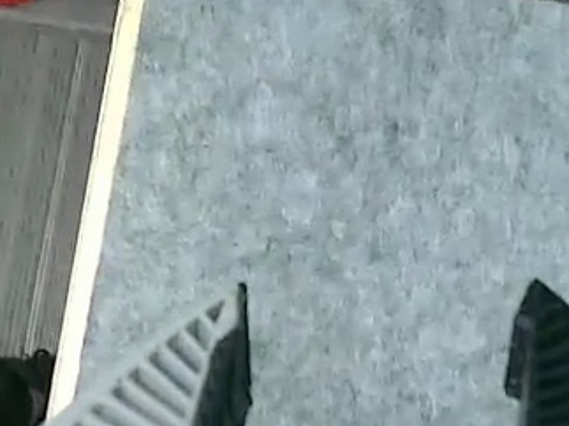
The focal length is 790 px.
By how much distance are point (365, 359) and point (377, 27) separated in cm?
10.8

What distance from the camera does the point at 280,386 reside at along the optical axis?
9.13 inches

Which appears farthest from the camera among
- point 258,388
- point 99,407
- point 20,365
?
point 20,365

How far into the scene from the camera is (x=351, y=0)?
0.863 feet

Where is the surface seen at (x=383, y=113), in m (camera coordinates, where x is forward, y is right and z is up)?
(0.254, 0.032, 0.032)

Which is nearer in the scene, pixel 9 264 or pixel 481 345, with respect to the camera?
pixel 481 345

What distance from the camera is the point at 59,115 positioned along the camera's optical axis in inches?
41.62

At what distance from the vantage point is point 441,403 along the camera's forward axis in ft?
0.77

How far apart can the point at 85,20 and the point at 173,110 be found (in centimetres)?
89.9

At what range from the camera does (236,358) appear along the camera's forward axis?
4.79 inches

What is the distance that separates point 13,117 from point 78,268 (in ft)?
2.85

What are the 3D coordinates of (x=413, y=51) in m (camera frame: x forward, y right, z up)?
(0.260, 0.042, 0.053)

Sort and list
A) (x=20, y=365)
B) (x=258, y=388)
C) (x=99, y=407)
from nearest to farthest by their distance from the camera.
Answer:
(x=99, y=407) → (x=258, y=388) → (x=20, y=365)

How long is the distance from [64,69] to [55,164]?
0.13 meters

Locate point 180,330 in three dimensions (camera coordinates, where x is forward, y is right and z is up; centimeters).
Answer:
(11.9, -1.5, -1.7)

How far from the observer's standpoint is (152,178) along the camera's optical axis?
24.4 cm

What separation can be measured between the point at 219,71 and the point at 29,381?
744 millimetres

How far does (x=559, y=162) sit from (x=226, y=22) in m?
0.12

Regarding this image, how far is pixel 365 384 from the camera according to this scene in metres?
0.23

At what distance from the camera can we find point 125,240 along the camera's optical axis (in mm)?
239

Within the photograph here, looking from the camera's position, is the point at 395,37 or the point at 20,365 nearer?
the point at 395,37

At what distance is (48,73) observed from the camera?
1.07 m

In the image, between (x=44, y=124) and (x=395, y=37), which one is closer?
(x=395, y=37)
